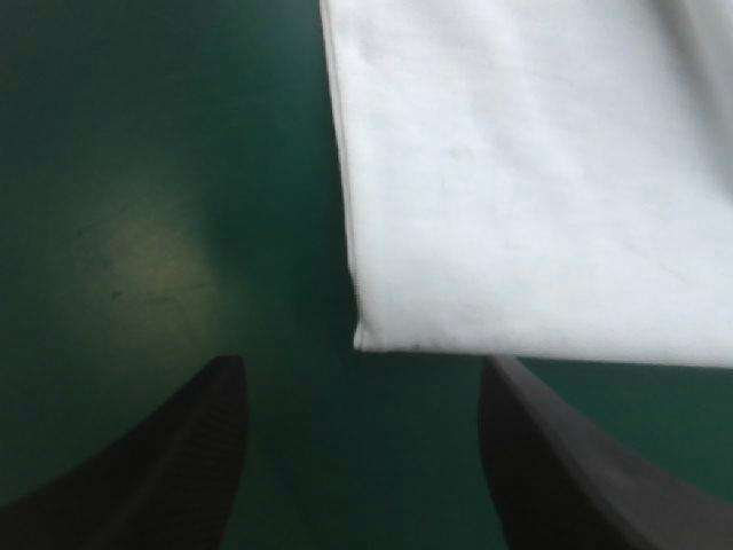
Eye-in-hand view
Of the pair the surface at (257, 519) and the T-shirt @ (538, 172), the one farther out is the surface at (257, 519).
Between the surface at (31, 408) and the surface at (252, 28), the one more in the foreground is the surface at (252, 28).
Measured from the camera, the surface at (535, 190) is 139 millimetres away.
The range offset of the surface at (368, 447) beyond the surface at (411, 154) is 24 millimetres.
